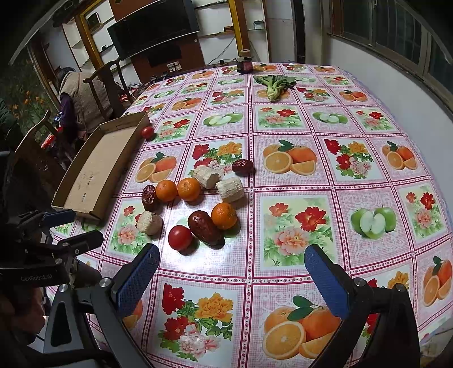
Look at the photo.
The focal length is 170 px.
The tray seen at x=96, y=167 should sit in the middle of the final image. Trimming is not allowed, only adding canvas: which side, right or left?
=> left
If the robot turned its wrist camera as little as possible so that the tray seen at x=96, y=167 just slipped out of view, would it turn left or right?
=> right
